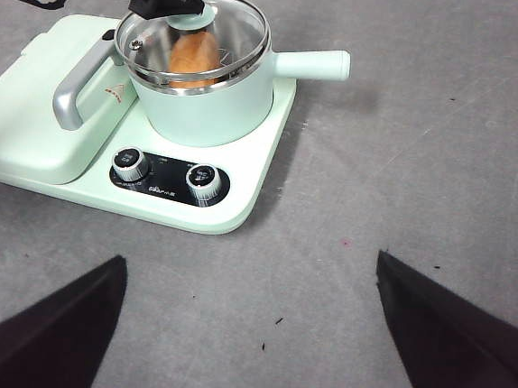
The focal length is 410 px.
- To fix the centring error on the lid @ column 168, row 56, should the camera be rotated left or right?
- Left
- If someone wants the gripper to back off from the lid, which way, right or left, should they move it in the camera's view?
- Right
